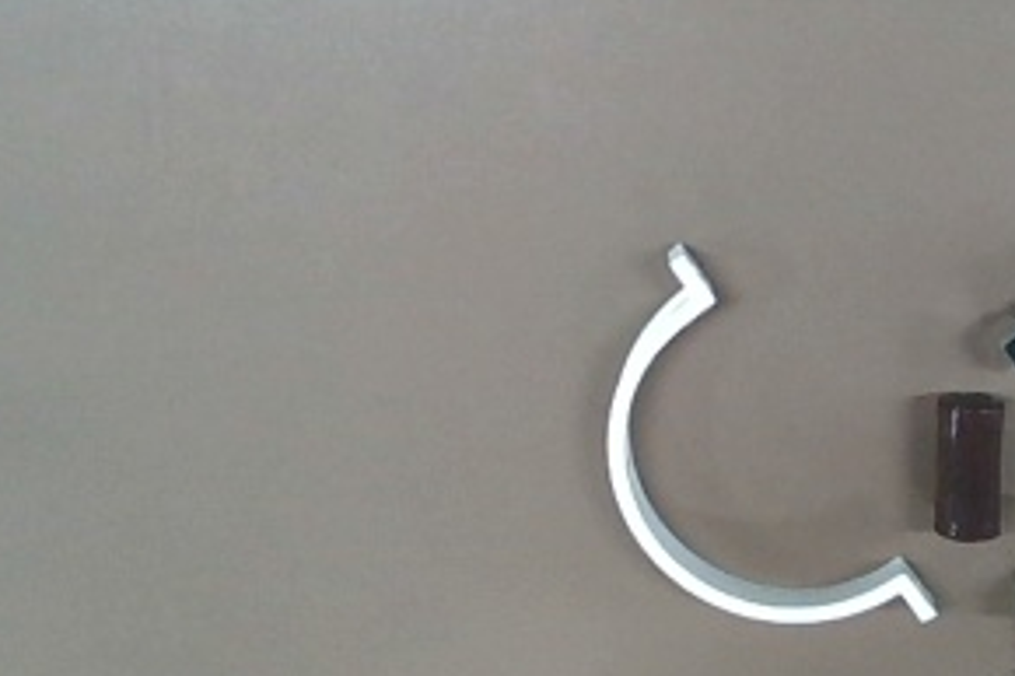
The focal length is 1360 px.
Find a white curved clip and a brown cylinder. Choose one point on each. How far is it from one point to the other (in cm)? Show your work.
White curved clip: pixel (894, 583), depth ≈ 60.5 cm
Brown cylinder: pixel (964, 506), depth ≈ 59.2 cm
Gap in the image plane ≈ 4.6 cm
Depth gap = 60.5 - 59.2 = 1.3 cm
Distance = √(gap in the image plane² + depth gap²) = √(4.6² + 1.3²) = 4.8 cm
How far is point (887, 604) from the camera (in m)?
0.63
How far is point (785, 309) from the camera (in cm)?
60.5
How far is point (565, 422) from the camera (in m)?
0.62
